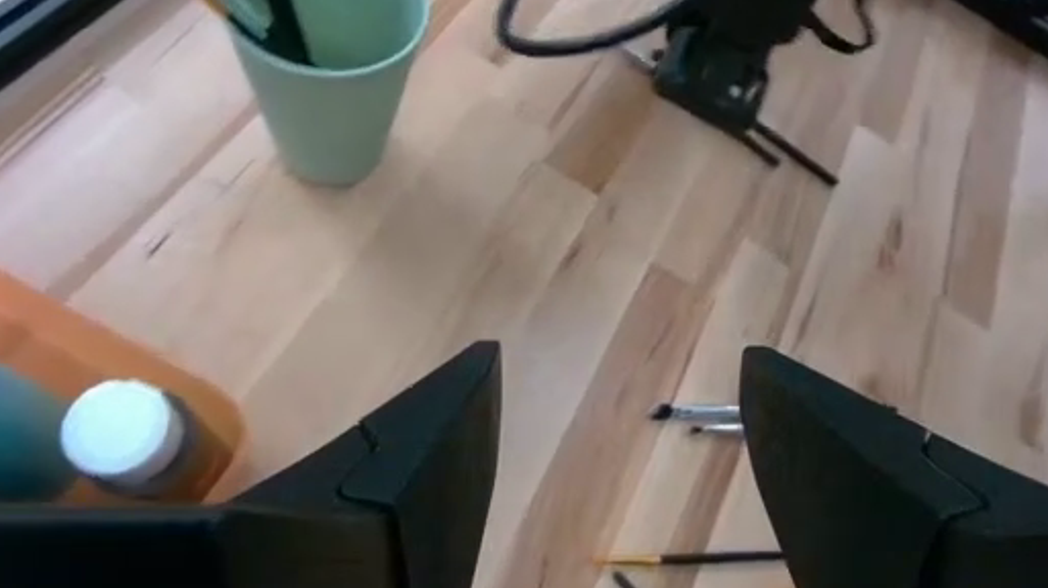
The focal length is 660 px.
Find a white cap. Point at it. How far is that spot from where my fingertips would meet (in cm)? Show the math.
Where the fingertips would meet: at (625, 386), depth ≈ 11.0 cm
White cap: at (121, 427), depth ≈ 18.6 cm
Forward = object depth - fingertip depth = 18.6 - 11.0 = 7.6 cm
Right of the fingertips ≈ -13.6 cm
Down from the fingertips ≈ 2.6 cm
Total distance = √(forward² + right² + down²) = √(7.6² + (-13.6)² + 2.6²) = 15.8 cm
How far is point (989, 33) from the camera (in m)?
0.57
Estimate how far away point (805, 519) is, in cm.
8.3
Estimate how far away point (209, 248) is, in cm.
31.3
